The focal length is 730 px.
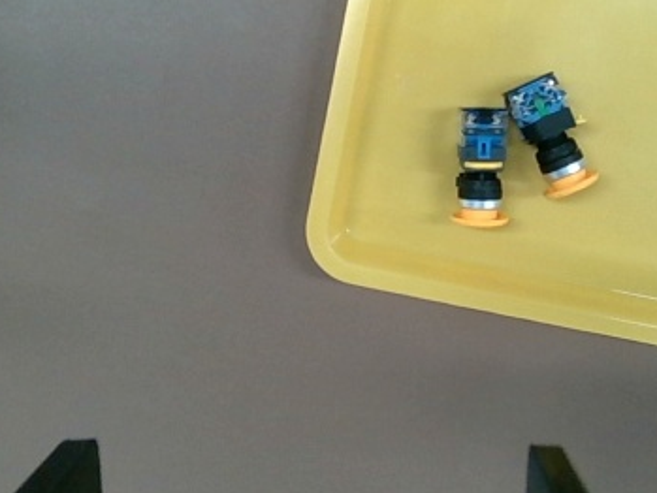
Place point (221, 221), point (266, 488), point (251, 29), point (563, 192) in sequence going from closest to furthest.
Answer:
point (563, 192) < point (251, 29) < point (221, 221) < point (266, 488)

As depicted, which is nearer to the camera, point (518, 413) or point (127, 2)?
point (127, 2)

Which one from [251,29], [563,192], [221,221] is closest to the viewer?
[563,192]

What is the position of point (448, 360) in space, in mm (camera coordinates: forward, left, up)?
(528, -87, -82)

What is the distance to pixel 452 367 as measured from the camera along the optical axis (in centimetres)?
52.9

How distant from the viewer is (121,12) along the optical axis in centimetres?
49.6

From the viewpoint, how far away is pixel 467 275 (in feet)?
1.650

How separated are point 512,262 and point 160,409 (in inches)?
11.07

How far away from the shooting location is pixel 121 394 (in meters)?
0.559

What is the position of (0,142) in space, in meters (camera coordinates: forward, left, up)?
(0.525, 0.232, 0.075)

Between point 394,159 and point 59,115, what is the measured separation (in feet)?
0.778

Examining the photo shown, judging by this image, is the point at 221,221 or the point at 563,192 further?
the point at 221,221

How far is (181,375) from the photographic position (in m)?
0.551

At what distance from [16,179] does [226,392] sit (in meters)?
0.216

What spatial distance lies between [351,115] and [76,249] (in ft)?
0.735

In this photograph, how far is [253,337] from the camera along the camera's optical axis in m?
0.539

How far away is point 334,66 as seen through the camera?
490 mm

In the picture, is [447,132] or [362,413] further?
[362,413]

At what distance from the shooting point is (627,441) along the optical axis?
0.528m

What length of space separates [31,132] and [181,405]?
0.226 metres

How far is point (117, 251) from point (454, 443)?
0.927ft

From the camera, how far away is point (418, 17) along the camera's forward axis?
1.565ft

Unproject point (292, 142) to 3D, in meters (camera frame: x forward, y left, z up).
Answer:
(0.505, 0.024, 0.073)
